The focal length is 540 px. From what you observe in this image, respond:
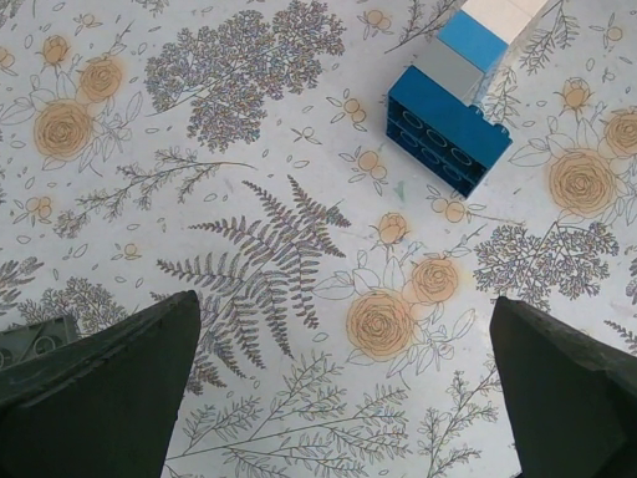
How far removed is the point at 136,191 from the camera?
343 mm

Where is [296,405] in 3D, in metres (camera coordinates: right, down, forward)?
(-0.012, 0.097, 0.311)

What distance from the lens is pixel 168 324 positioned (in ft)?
0.43

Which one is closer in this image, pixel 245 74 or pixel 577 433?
pixel 577 433

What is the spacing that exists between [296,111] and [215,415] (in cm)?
19.0

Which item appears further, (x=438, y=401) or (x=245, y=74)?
(x=245, y=74)

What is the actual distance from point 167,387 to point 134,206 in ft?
0.76

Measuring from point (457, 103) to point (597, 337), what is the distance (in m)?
0.16

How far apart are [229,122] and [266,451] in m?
0.20

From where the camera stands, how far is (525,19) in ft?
0.86

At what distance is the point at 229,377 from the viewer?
0.32 m

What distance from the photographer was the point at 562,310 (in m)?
0.30

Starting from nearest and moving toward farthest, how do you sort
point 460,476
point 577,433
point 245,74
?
point 577,433
point 460,476
point 245,74

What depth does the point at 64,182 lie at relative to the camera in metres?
0.35

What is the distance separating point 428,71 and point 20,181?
0.869 feet

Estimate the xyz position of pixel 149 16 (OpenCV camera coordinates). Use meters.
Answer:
(-0.111, -0.146, 0.359)

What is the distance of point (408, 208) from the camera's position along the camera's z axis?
321 mm

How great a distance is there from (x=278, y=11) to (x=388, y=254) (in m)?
0.17

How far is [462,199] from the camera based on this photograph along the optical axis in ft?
1.04

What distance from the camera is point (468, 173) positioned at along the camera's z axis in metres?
0.28

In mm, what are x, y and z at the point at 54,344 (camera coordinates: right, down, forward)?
(-154, 61, 319)

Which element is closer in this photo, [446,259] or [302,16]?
[446,259]

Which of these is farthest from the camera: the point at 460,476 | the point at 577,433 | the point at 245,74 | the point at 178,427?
the point at 245,74
